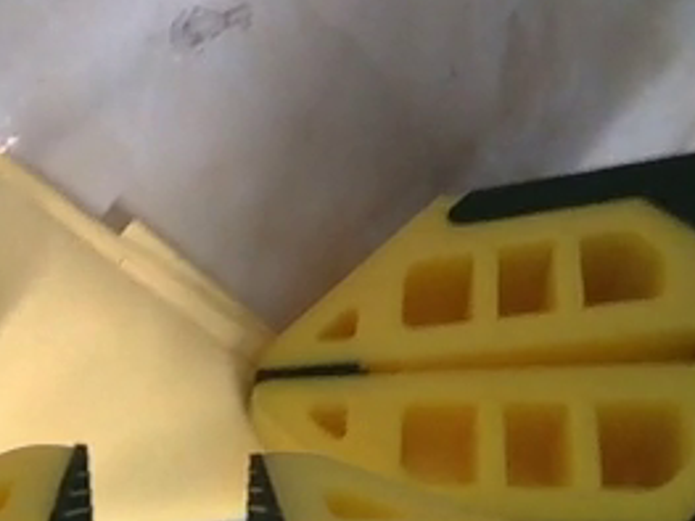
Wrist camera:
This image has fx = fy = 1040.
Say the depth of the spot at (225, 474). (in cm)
approx. 15.7 centimetres
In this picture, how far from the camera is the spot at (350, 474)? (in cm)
approx. 8.8 centimetres
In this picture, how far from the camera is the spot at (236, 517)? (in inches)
approx. 6.4 inches
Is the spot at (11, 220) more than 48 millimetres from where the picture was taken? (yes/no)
yes
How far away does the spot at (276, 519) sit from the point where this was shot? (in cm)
approx. 8.4 centimetres
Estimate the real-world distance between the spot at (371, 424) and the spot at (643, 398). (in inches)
approx. 1.3 inches
